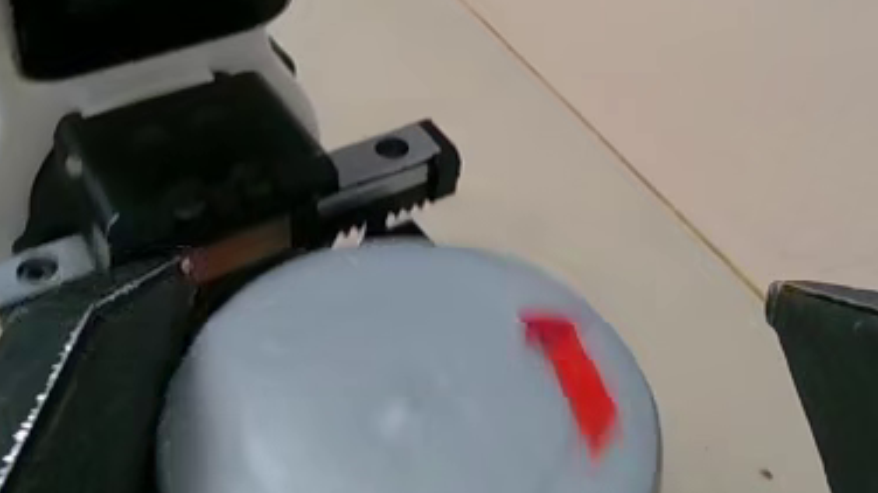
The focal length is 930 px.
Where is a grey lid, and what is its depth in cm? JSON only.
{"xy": [381, 480], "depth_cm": 7.8}
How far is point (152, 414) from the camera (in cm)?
8.1
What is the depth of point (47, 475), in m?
0.063
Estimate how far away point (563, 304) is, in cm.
9.5
